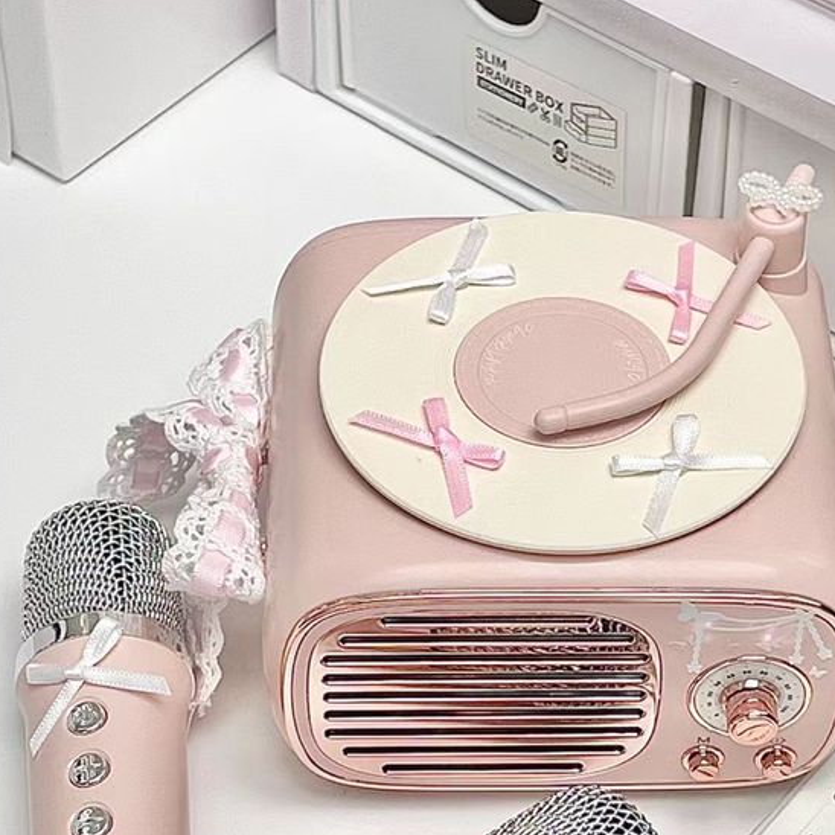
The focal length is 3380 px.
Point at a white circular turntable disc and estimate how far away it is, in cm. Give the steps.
Pixel: (556, 363)
Edges: (323, 367), (803, 404)
Apparent size = √((803 - 323)² + (404 - 367)²) = 481 px
Real size ≈ 11.1 cm
Distance from the camera = focal length × real size / apparent size = 3380 × 11.1 / 481 = 78.0 cm
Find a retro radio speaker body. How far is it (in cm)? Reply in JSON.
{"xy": [558, 505], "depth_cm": 75.1}
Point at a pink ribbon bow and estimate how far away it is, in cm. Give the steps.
Pixel: (441, 445)
Edges: (366, 409), (499, 470)
Apparent size = √((499 - 366)² + (470 - 409)²) = 146 px
Real size ≈ 3.3 cm
Distance from the camera = focal length × real size / apparent size = 3380 × 3.3 / 146 = 76.4 cm
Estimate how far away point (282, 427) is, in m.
0.783
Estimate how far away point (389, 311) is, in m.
0.793
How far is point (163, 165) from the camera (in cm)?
95.1
